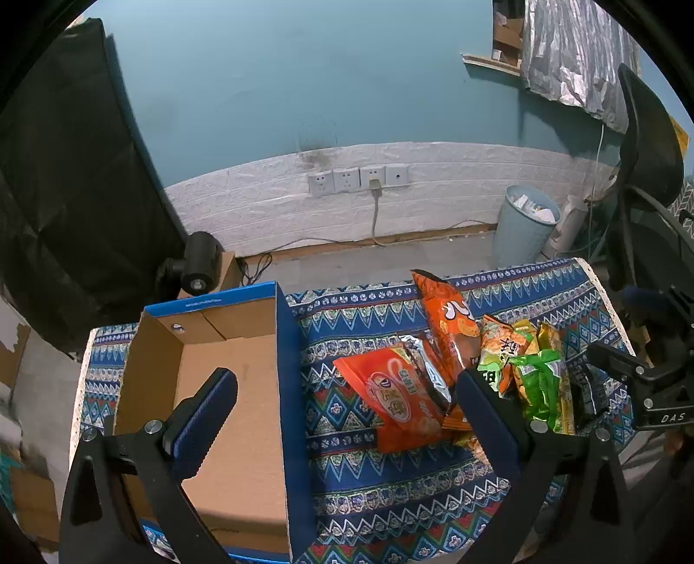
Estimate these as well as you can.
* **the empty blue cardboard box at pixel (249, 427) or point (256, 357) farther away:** Point (256, 357).
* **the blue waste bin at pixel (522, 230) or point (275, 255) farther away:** Point (275, 255).
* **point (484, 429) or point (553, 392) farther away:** Point (553, 392).
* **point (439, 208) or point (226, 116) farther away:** Point (439, 208).
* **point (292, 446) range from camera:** 23 cm.
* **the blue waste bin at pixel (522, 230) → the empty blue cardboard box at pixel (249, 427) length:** 96 cm.
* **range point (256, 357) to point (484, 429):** 36 cm.
